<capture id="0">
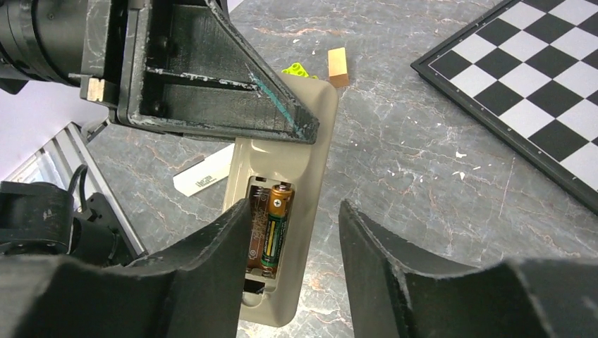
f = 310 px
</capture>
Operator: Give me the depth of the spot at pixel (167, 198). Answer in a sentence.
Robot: From where the picture was taken, the spot at pixel (167, 198) is about 43.9cm away.
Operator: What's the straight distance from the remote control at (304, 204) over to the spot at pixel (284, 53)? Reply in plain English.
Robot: Straight-line distance, the remote control at (304, 204) to the spot at pixel (284, 53): 40.3cm.
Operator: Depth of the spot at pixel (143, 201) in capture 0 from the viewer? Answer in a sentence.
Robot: The depth at the spot at pixel (143, 201) in capture 0 is 45.0cm.
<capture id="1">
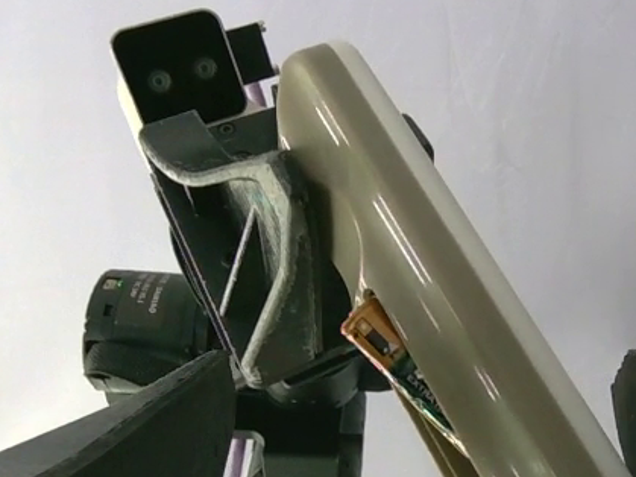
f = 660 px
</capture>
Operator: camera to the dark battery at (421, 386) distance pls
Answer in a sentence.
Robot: The distance between the camera and the dark battery at (421, 386) comes out to 12.6cm.
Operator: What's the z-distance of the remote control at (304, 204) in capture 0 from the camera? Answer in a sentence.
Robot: The estimated depth of the remote control at (304, 204) in capture 0 from the camera is 15.4cm.
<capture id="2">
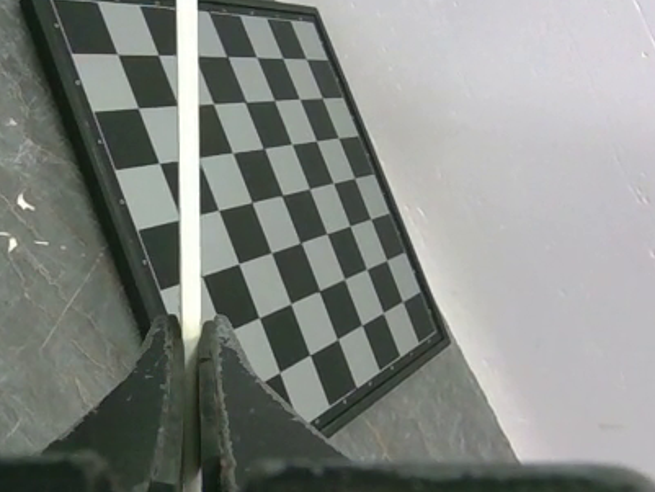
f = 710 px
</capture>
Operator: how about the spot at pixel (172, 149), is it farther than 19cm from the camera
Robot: yes
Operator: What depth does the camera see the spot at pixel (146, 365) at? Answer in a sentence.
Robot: From where the picture was taken, the spot at pixel (146, 365) is about 10.9cm away.
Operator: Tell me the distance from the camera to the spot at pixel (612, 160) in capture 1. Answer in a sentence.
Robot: The spot at pixel (612, 160) in capture 1 lies at roughly 65.5cm from the camera.
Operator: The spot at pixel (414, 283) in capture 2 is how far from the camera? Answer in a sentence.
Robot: Looking through the camera, the spot at pixel (414, 283) in capture 2 is about 60.9cm away.
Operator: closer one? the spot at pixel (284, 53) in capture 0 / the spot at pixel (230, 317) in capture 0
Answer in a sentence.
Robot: From the camera's viewpoint, the closer of the spot at pixel (284, 53) in capture 0 and the spot at pixel (230, 317) in capture 0 is the spot at pixel (230, 317) in capture 0.
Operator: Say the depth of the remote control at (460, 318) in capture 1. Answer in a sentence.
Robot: Looking through the camera, the remote control at (460, 318) in capture 1 is about 11.5cm away.
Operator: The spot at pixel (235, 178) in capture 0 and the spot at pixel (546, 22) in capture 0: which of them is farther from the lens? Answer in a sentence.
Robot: Measured from the camera, the farther of the spot at pixel (235, 178) in capture 0 and the spot at pixel (546, 22) in capture 0 is the spot at pixel (546, 22) in capture 0.
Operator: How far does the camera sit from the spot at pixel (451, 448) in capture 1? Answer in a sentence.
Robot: The camera sees the spot at pixel (451, 448) in capture 1 at a depth of 13.5cm.
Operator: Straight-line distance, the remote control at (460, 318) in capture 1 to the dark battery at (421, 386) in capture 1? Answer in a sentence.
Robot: The vector from the remote control at (460, 318) in capture 1 to the dark battery at (421, 386) in capture 1 has a length of 1.9cm.
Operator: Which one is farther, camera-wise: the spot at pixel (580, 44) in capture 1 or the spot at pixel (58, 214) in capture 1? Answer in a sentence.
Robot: Looking at the spot at pixel (580, 44) in capture 1 and the spot at pixel (58, 214) in capture 1, the one further back is the spot at pixel (58, 214) in capture 1.
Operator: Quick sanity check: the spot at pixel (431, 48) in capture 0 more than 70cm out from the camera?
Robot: no
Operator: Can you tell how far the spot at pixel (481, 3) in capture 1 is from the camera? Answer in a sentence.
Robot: The distance from the camera to the spot at pixel (481, 3) in capture 1 is 65.8cm.
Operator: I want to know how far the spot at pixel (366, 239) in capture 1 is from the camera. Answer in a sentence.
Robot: Along the camera's viewing axis, the spot at pixel (366, 239) in capture 1 is 13.2cm out.
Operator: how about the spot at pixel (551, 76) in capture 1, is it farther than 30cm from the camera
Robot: yes
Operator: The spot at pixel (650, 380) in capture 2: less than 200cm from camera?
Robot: yes
